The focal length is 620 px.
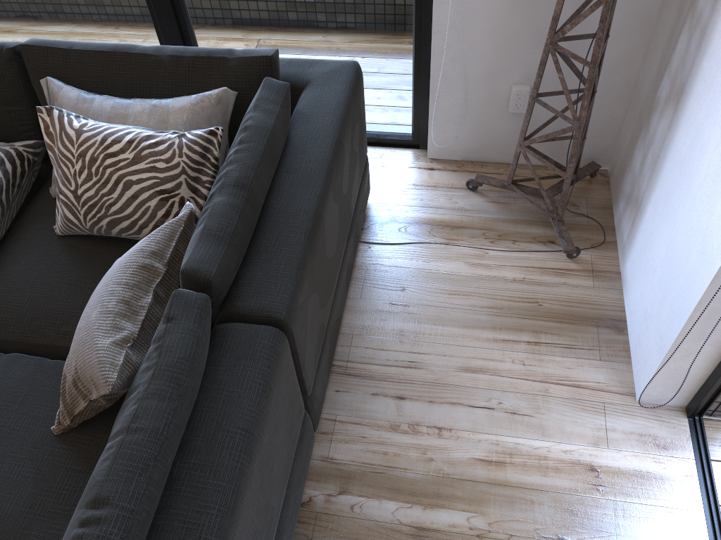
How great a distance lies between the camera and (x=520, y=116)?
2.26m

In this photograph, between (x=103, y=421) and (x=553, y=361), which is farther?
(x=553, y=361)

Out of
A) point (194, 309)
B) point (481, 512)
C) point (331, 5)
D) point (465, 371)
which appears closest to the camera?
point (194, 309)

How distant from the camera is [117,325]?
4.09 feet

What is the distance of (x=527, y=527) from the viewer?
1574 mm

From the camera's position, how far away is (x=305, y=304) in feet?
4.69

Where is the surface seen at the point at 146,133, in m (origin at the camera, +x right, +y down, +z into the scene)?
(-0.55, -0.38, 1.61)

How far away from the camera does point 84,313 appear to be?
1.36 m

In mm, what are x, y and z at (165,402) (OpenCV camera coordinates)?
(-340, 215, 1088)

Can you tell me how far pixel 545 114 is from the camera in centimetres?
223

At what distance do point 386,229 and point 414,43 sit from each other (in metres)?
0.65

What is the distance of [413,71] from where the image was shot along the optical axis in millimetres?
2265

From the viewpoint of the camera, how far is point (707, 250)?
4.51 ft

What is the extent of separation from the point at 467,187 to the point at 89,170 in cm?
132

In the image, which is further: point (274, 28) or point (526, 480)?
point (274, 28)

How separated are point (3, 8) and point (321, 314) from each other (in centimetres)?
182

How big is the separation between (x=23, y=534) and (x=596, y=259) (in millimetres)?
1797

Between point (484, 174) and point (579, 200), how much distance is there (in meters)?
0.36

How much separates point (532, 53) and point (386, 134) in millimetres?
674

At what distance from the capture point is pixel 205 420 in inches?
45.9

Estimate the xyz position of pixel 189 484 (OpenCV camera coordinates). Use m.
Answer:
(-0.30, 0.36, 1.09)

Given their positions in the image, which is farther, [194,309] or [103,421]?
[103,421]

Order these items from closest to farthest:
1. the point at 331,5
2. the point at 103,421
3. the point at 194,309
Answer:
the point at 194,309
the point at 103,421
the point at 331,5
